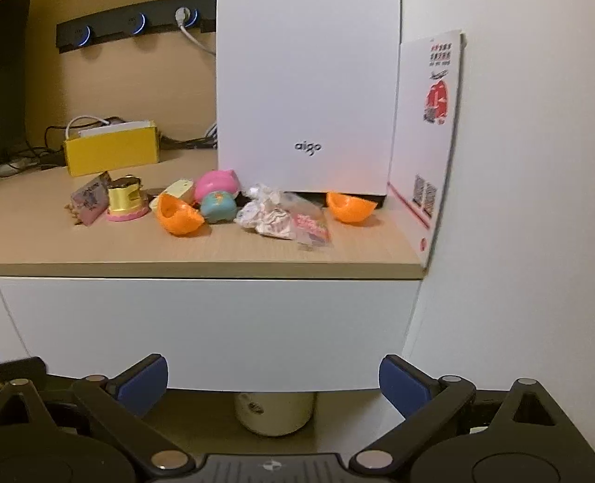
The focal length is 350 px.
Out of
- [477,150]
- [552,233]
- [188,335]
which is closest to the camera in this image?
[552,233]

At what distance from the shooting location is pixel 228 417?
89.1 centimetres

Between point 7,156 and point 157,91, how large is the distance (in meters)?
0.47

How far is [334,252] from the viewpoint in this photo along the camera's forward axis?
1.045 feet

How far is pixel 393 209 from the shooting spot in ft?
1.28

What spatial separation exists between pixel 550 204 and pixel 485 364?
121 millimetres

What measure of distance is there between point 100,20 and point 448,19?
72.7 cm

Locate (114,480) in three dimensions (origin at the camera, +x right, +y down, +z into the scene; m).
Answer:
(-0.031, 0.040, 0.042)

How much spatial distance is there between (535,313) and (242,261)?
231mm

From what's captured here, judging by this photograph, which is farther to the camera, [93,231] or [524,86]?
[93,231]

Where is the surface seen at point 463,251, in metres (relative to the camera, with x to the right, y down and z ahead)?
(0.130, 0.004, 0.249)

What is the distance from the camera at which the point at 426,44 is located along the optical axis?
0.27 m

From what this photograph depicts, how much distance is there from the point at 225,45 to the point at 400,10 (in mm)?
195

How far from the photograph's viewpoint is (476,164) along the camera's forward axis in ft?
0.75

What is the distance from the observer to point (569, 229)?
0.14m

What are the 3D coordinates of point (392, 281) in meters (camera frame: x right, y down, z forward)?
(0.089, 0.036, 0.311)

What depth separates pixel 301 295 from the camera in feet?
1.02

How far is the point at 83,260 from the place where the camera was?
288mm

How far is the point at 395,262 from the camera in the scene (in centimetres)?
30.7

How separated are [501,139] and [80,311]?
0.40 metres

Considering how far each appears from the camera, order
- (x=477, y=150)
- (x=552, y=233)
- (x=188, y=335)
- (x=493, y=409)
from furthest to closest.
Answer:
(x=188, y=335) > (x=477, y=150) > (x=552, y=233) > (x=493, y=409)

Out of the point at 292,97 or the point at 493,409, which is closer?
the point at 493,409
